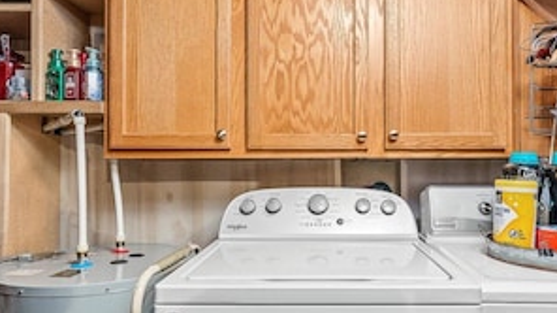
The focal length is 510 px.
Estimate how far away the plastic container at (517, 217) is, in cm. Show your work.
Edges: (517, 178), (514, 247)
Actual size ≈ 18.8 cm
Apparent size = √((517 − 514)² + (247 − 178)²) = 69 px
Depth = focal length × actual size ÷ apparent size = 510 × 18.8 ÷ 69 = 139.0 cm
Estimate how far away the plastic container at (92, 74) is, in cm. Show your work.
Edges: (93, 47), (93, 101)
Actual size ≈ 18.5 cm
Apparent size = 101 − 47 = 54 px
Depth = focal length × actual size ÷ apparent size = 510 × 18.5 ÷ 54 = 174.7 cm
